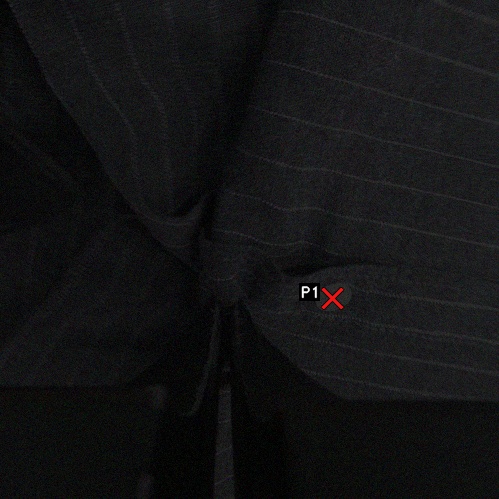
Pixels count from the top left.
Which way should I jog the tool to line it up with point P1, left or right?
right

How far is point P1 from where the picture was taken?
0.159 metres

